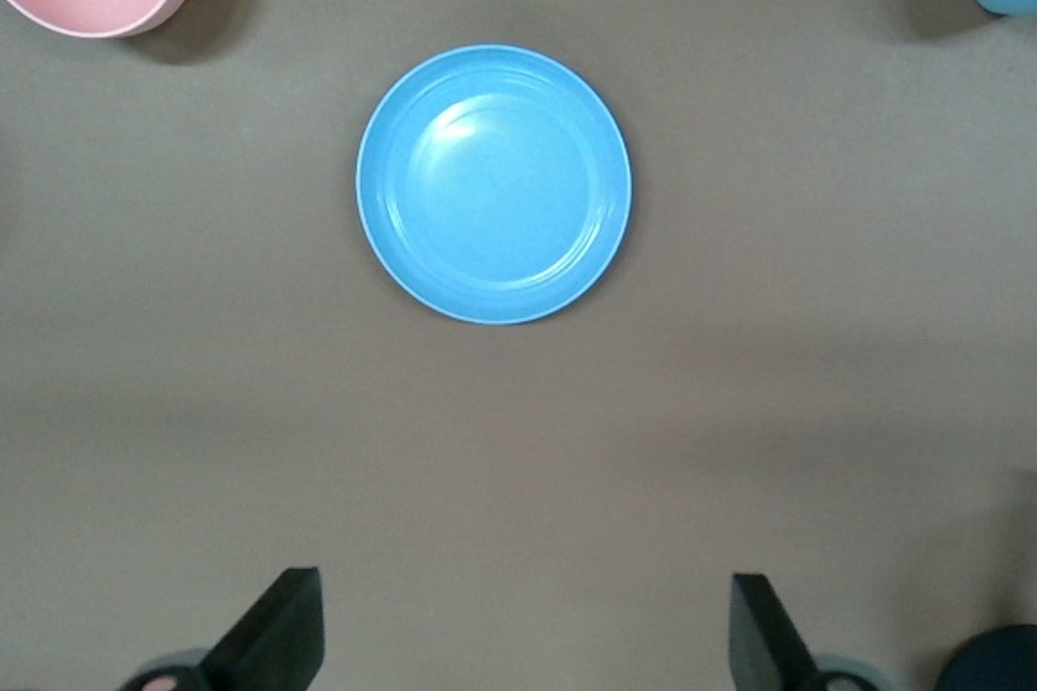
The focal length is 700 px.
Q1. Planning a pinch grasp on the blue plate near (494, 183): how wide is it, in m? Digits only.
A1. 0.202

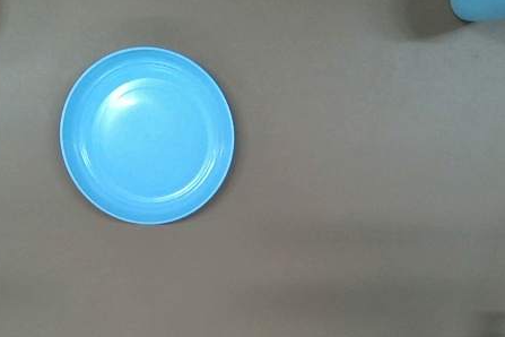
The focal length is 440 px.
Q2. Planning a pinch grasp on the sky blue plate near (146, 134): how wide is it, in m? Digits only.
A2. 0.201

